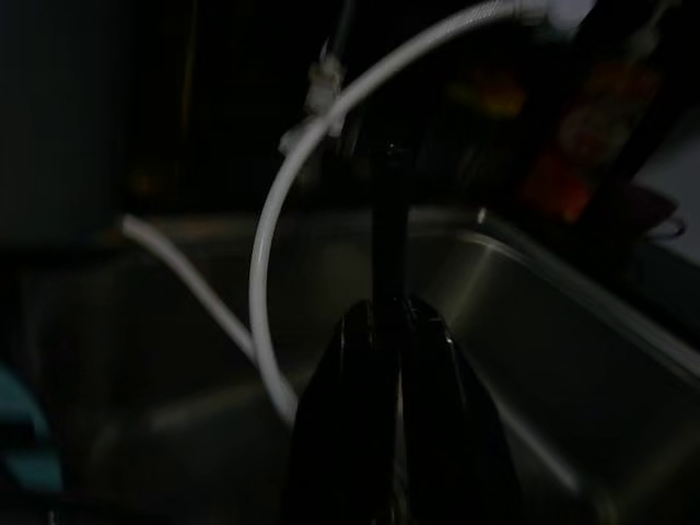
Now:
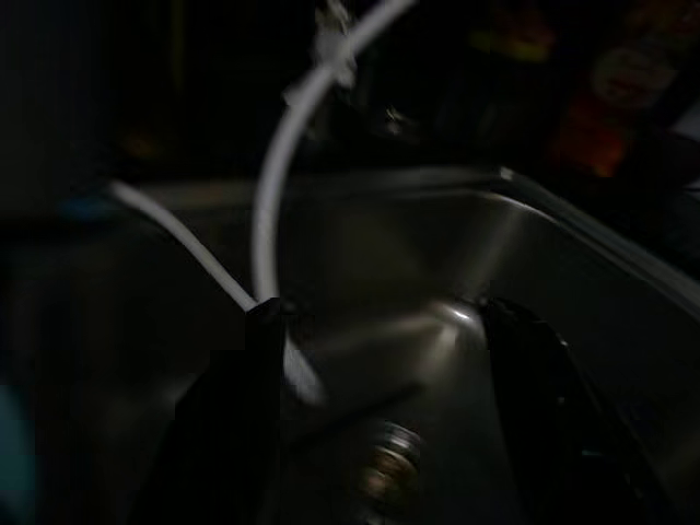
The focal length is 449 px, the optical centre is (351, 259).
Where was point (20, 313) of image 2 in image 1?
[32, 332]
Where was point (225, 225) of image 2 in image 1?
[220, 257]
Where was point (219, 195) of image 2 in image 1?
[215, 228]
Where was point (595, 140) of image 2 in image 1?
[562, 188]
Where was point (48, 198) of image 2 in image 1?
[64, 228]
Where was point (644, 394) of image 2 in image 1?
[605, 425]
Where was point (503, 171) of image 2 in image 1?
[478, 213]
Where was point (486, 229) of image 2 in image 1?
[461, 266]
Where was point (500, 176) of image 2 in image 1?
[475, 218]
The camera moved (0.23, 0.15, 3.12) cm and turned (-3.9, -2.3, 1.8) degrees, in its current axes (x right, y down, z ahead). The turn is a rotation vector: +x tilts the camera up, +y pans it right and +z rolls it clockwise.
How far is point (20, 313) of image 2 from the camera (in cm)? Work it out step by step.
Same point in image 1: (32, 332)
Lens distortion: small
Corrected for the turn = (32, 332) rotated by (3.9, 2.3, -1.8) degrees = (63, 309)
Shift in x = 63 - 20 = 43 px
Pixels from centre = 63 - 351 = -288 px
Depth = (focal length * move right - pixels from centre * move ahead) / shift = (449 * 0.23 - (-288) * 3.12) / 43 = (103.27 - (-898.56)) / 43 = 1001.83 / 43 = 23.3 cm
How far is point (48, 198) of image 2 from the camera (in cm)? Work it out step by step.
Same point in image 1: (64, 228)
Lens distortion: small
Corrected for the turn = (64, 228) rotated by (3.9, 2.3, -1.8) degrees = (86, 207)
Shift in x = 86 - 48 = 38 px
Pixels from centre = 86 - 351 = -265 px
Depth = (focal length * move right - pixels from centre * move ahead) / shift = (449 * 0.23 - (-265) * 3.12) / 38 = (103.27 - (-826.8)) / 38 = 930.07 / 38 = 24.5 cm
